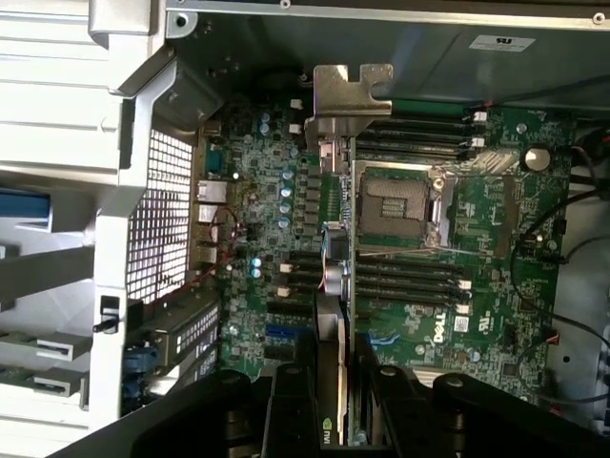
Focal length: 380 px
From the socket near x=396, y=204, how far is point x=528, y=89? Round it.
5 inches.
Less than 7.8 inches from the camera: is that where the socket near x=396, y=204 is?
No.
Is the separation between point x=477, y=358 and the camera under 7 inches?
No.
Please tell me the depth of point x=542, y=31 as seen from the camera. Round it.
7 inches.
which one is more distant point x=301, y=226 or point x=485, y=84
Point x=301, y=226.
Point x=528, y=89 farther than point x=588, y=63 by? Round it.
2 inches.
How far from the camera would you say point x=601, y=178 is? Round it.
11 inches.
